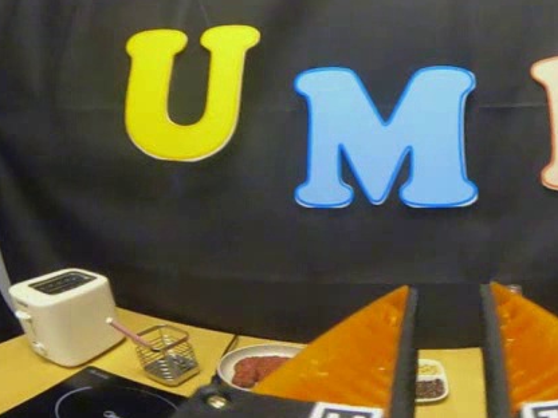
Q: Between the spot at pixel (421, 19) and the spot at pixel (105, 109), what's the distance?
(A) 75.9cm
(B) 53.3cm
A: A
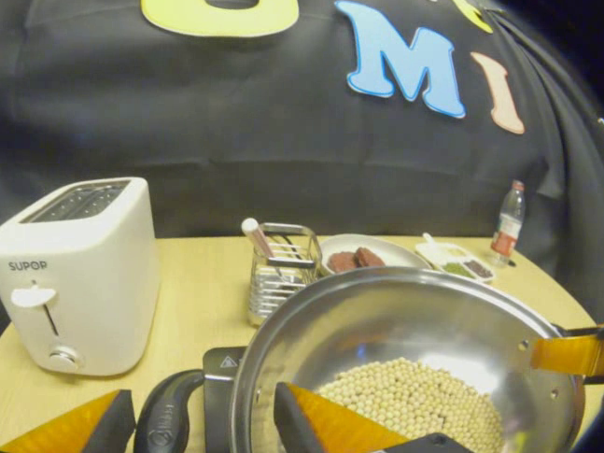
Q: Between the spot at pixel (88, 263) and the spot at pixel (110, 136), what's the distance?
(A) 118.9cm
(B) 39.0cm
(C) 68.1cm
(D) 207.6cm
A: B
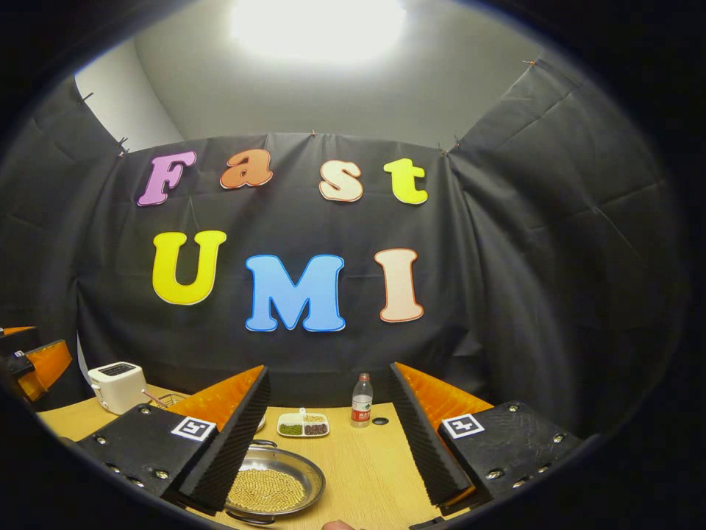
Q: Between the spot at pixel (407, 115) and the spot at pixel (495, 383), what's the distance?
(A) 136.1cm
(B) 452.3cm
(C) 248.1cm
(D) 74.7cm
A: C
